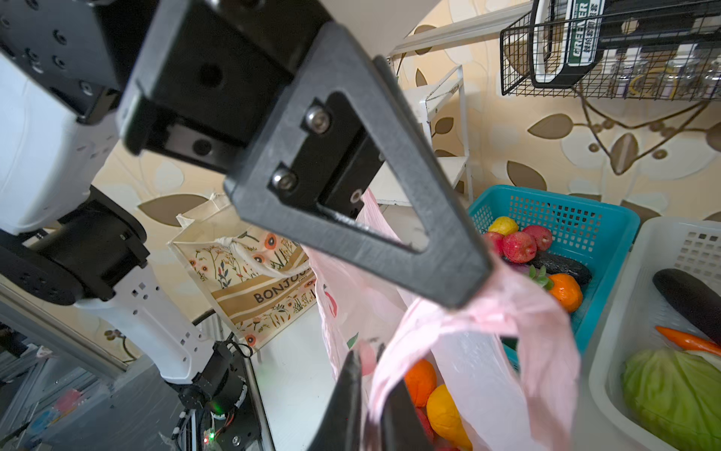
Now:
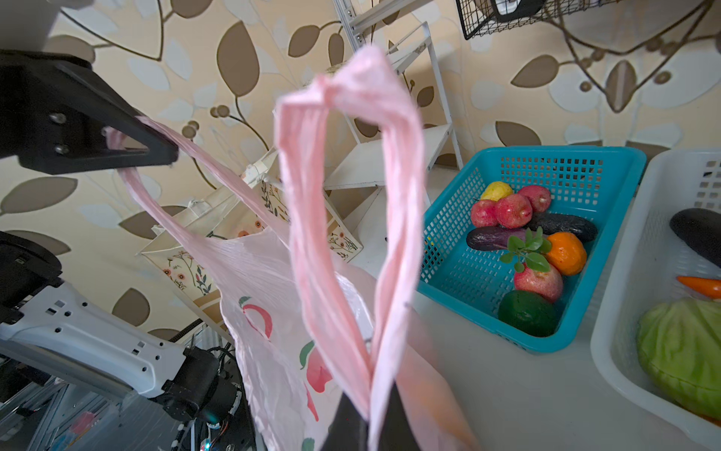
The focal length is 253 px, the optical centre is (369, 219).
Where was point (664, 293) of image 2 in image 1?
[645, 338]
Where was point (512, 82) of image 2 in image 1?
[528, 130]
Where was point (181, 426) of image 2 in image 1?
[183, 414]
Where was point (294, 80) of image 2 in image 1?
hidden
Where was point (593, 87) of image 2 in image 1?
[600, 149]
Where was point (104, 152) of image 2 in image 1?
moved
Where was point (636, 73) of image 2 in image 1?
[638, 145]
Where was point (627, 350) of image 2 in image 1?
[615, 385]
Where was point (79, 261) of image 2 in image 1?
hidden
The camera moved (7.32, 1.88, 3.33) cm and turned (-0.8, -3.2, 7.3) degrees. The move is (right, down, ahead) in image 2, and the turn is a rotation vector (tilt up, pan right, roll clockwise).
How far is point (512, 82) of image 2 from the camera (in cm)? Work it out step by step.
In image 1: (528, 130)
Lens distortion: small, but non-square pixels can throw off triangulation
Depth by eye: about 51.2 cm
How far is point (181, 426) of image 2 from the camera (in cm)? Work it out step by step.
In image 1: (183, 414)
Lens distortion: small, but non-square pixels can throw off triangulation
Depth by eye: about 48.9 cm
